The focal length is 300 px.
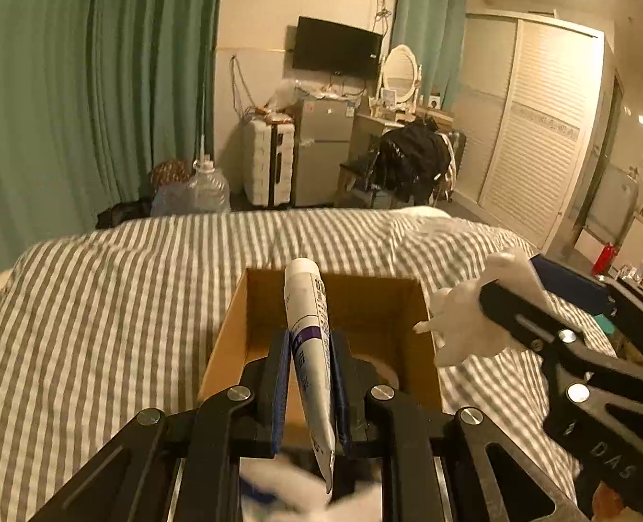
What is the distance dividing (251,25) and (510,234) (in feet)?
6.847

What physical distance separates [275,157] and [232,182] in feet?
1.861

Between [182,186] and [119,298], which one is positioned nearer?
[119,298]

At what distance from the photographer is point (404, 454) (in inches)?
2.23

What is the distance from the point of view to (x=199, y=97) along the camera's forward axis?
1813mm

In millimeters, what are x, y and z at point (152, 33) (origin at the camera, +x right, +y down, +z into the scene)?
(-1155, -1607, 1341)

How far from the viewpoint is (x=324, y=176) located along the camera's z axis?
2082mm

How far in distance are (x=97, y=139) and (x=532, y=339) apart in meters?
2.337

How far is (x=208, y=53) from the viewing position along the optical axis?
1601mm

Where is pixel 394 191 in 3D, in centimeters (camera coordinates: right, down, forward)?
(38.3, -36.3, 149.2)

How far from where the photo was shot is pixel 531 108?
5.702ft

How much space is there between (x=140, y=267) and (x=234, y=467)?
408mm

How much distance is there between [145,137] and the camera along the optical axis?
1.772 m

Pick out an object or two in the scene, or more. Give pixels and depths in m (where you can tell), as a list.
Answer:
- open cardboard box (336, 304): 0.384 m
- bed (103, 299): 0.323 m
- toy (467, 313)

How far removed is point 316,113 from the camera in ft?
5.893

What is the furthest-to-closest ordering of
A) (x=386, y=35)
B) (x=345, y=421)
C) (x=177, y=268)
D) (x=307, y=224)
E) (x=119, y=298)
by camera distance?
(x=386, y=35), (x=307, y=224), (x=177, y=268), (x=119, y=298), (x=345, y=421)

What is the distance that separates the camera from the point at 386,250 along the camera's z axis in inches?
19.95
